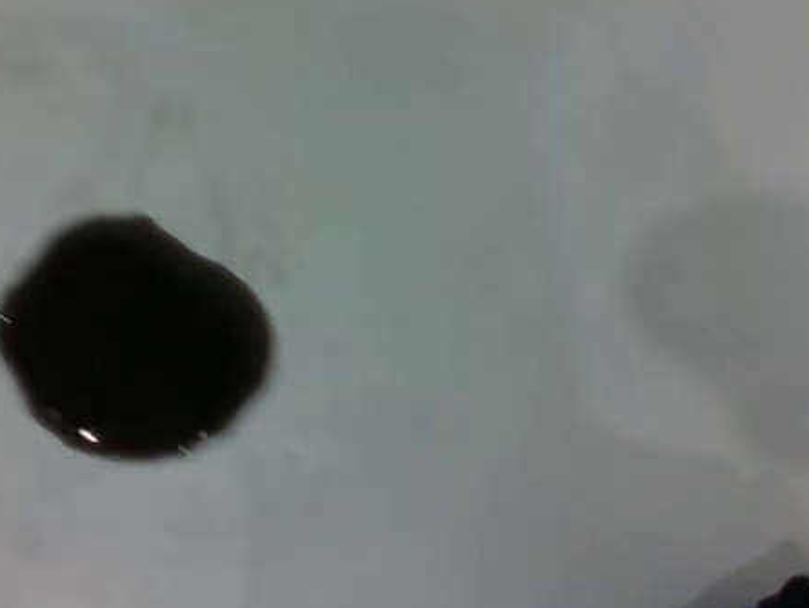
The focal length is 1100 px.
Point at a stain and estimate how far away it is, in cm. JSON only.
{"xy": [135, 344], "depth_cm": 20.1}
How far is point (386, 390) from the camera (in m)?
0.199
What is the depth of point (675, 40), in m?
0.211
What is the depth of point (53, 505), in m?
0.195
